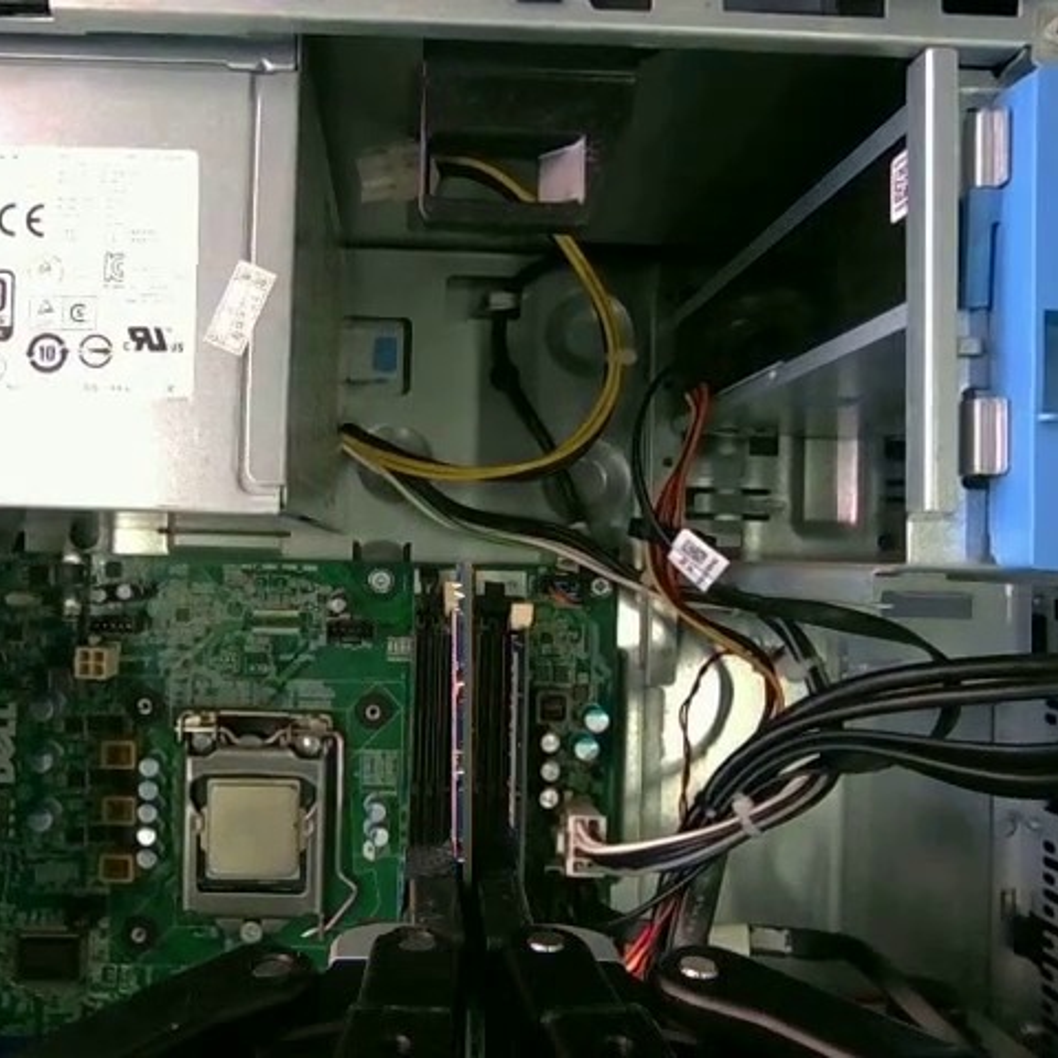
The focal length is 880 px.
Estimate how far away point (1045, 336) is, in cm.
14.1
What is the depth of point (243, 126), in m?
0.148
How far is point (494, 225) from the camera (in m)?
0.154
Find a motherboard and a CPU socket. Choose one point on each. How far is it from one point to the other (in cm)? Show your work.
Motherboard: pixel (157, 750), depth ≈ 28.5 cm
CPU socket: pixel (254, 765), depth ≈ 28.1 cm
Gap across the image ≈ 3.3 cm
Depth gap = 28.5 - 28.1 = 0.4 cm
Straight-line distance = sqrt(gap across the image^2 + depth gap^2) = sqrt(3.3^2 + 0.4^2) = 3.3 cm
